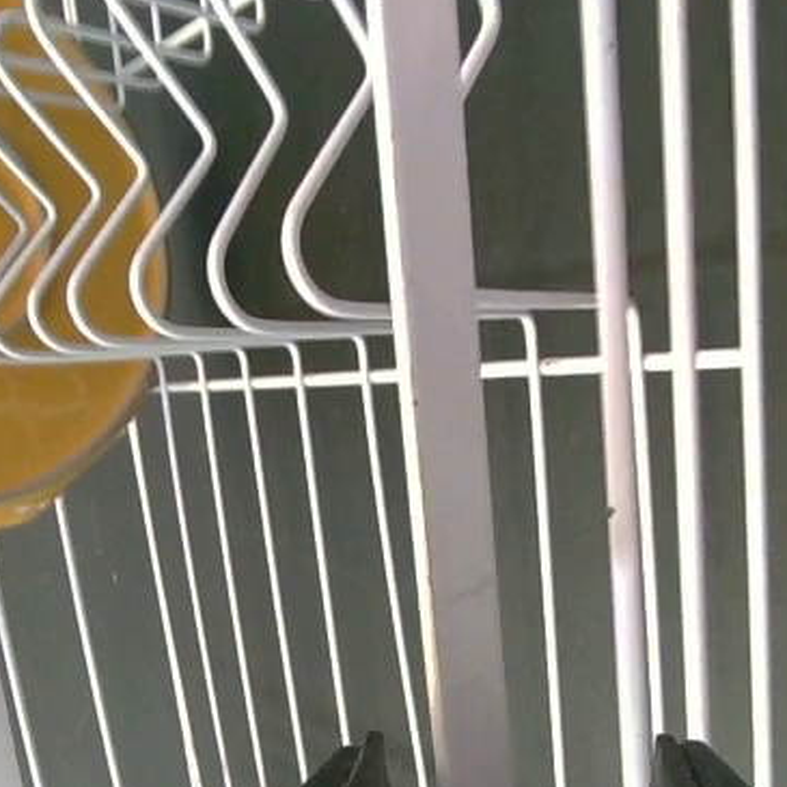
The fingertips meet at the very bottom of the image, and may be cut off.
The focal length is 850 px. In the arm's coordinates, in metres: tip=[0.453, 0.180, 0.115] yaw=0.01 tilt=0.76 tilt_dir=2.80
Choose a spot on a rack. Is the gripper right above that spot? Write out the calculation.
Rack: pixel (281, 361)
Spot straight below the gripper: (520, 785)
Gap right in the picture ≈ -0.193 m
Gap up in the picture ≈ 0.037 m
Picture right, in the arm's axes = (cos(yaw), sin(yaw)) = (cos(0.01), sin(0.01)) = (1.000, 0.010)
Picture up, in the arm's axes = (-sin(yaw), cos(yaw)) = (-0.010, 1.000)
Move = gap right * picture right + gap up * picture up = -0.193 * (1.000, 0.010) + 0.037 * (-0.010, 1.000) = (-0.193, 0.035) m
Goal = tip + move = (0.453, 0.180) + (-0.193, 0.035) = (0.260, 0.215) m
Length of the move = sqrt((-0.193)^2 + 0.035^2) = 0.196 m
Lined up (within 0.02 m)? 0.196 >= 0.02, so no
